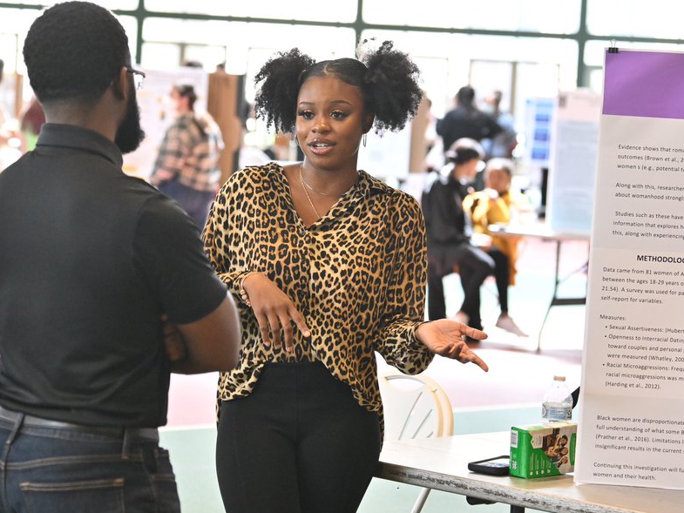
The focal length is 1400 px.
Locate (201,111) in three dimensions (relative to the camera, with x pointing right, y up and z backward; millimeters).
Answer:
(-1142, 1184, -11402)

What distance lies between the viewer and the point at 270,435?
105 inches

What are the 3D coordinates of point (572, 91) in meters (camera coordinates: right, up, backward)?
(1.70, 1.22, -10.32)

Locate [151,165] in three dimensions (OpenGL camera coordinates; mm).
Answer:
(-1598, 759, -11726)

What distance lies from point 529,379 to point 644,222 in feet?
19.8

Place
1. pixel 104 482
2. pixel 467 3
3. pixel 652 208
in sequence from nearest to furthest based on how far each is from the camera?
pixel 104 482
pixel 652 208
pixel 467 3

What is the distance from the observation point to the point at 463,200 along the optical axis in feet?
36.0

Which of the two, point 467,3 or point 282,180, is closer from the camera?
point 282,180

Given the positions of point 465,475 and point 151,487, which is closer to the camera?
point 151,487

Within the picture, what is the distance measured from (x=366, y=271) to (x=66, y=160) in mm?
851

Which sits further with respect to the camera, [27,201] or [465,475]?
[465,475]

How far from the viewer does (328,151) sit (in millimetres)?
2803

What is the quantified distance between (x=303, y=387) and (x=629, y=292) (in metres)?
0.65

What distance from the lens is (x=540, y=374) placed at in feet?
28.9

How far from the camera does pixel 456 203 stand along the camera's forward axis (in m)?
9.96

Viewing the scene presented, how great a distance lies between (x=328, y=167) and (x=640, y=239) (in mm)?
636

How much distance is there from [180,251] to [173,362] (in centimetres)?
21

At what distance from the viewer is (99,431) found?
2.02 meters

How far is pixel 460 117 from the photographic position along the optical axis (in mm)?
12985

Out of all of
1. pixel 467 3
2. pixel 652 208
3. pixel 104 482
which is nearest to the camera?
pixel 104 482

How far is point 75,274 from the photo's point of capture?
2.00 metres

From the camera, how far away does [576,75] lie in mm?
19633

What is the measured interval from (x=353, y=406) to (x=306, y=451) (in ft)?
0.42
